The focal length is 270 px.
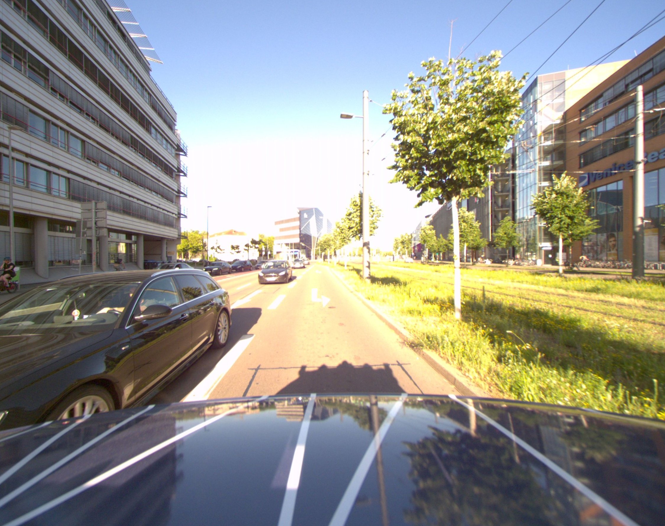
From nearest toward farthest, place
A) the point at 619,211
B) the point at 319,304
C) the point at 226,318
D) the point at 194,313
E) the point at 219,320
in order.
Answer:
the point at 194,313
the point at 219,320
the point at 226,318
the point at 319,304
the point at 619,211

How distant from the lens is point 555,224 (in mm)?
17637

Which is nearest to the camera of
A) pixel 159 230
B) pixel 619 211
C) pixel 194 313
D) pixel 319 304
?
pixel 194 313

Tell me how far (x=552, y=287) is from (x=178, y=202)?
1754 inches

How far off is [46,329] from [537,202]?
22696 millimetres

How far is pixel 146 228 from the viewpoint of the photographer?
90.0 feet

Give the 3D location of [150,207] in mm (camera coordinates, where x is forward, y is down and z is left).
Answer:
(28580, -6195, 20388)

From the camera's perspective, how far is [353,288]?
40.7 feet

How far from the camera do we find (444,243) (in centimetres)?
6944

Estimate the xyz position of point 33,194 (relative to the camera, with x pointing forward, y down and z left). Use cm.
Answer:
(1465, -404, 1776)

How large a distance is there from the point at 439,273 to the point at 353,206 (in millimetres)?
13460

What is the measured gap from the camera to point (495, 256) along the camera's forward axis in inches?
2297

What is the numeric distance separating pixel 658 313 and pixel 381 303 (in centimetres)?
834

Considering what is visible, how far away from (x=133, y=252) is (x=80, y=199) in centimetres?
1026

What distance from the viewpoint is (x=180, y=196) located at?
40012 mm

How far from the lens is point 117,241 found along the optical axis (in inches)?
954

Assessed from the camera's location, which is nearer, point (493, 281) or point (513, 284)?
point (513, 284)

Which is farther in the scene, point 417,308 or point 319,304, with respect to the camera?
point 319,304

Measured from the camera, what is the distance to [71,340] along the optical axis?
7.75 ft

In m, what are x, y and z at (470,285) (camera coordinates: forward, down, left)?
(16.72, 1.33, -8.09)

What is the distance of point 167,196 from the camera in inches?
1298

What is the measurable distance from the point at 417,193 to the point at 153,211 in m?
32.6
